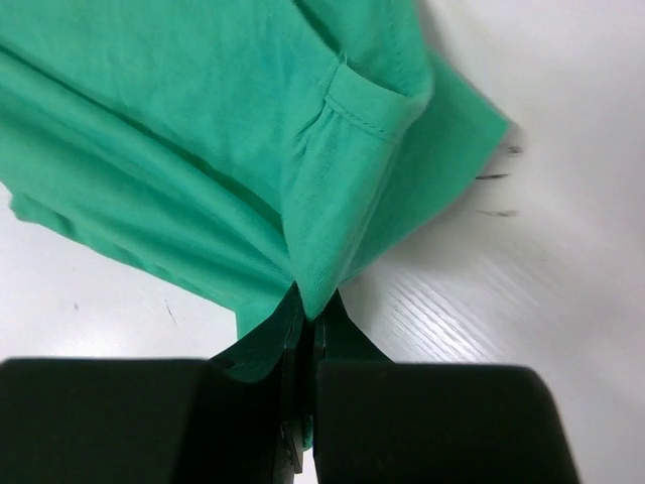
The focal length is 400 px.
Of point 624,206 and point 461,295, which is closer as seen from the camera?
point 624,206

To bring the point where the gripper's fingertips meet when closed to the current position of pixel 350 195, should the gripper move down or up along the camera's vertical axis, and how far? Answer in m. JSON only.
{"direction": "up", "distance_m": 0.034}

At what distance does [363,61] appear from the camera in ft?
0.430

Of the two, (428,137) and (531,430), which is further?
(428,137)

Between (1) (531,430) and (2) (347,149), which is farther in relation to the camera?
(2) (347,149)

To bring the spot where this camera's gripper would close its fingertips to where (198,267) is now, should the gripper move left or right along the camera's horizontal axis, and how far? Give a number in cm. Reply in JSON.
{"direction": "left", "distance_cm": 5.6}

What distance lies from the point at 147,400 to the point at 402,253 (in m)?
0.131

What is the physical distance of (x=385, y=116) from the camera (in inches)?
4.96

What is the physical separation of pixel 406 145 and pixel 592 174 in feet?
0.195

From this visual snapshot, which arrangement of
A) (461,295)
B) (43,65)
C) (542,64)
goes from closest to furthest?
(542,64), (461,295), (43,65)

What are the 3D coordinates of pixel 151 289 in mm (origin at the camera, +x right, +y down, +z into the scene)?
(-96, 27, 210)

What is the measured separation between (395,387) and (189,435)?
1.7cm

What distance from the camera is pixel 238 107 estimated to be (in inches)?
6.17

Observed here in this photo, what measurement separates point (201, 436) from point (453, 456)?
20mm

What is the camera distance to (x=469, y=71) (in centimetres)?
12.6

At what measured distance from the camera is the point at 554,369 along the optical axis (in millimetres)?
151

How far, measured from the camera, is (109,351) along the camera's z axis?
0.240 meters

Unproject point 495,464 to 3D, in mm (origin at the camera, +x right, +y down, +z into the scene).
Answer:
(12, 17, 29)

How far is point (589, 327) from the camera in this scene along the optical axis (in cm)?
14.1

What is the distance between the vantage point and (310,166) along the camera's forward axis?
0.463 ft

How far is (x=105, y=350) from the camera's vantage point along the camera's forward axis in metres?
0.241

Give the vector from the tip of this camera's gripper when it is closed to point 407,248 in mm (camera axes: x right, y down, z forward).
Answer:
(35, -15, 5)

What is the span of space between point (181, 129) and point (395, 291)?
0.114 meters

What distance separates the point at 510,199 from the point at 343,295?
0.251ft

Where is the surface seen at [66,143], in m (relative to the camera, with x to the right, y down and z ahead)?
(-0.128, -0.046, 0.188)

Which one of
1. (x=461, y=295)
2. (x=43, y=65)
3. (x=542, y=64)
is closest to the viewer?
(x=542, y=64)

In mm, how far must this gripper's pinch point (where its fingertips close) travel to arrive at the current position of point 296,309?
38
